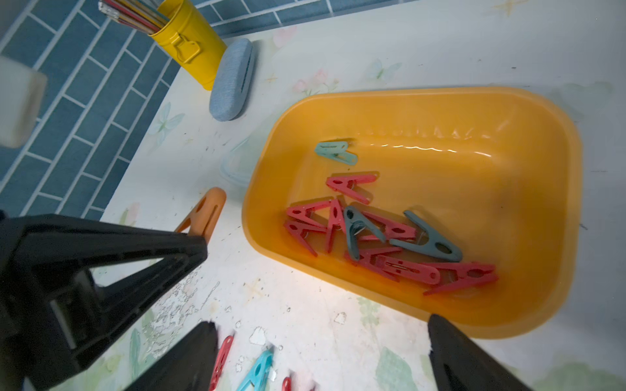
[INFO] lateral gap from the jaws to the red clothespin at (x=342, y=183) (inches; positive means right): 1.1
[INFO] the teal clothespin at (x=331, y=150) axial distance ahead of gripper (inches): 7.9
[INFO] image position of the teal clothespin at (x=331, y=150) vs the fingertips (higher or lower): higher
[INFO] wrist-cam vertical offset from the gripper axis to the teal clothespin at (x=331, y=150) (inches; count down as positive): -0.9
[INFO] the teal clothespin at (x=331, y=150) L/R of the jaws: right
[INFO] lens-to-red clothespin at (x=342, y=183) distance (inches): 9.9
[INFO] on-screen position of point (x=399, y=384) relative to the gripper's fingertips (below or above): below
